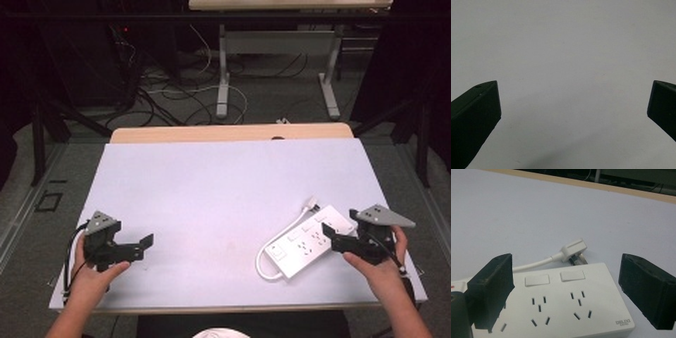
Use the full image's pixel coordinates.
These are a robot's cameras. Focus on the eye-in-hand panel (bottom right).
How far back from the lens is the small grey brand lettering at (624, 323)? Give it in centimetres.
About 15.3 centimetres.
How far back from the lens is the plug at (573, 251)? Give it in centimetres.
About 20.9 centimetres.
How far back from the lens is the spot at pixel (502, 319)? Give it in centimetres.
About 14.5 centimetres.
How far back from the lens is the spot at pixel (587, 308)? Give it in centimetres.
About 15.9 centimetres.
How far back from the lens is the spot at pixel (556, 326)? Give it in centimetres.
About 14.4 centimetres.
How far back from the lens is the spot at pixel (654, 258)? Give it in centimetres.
About 25.4 centimetres.
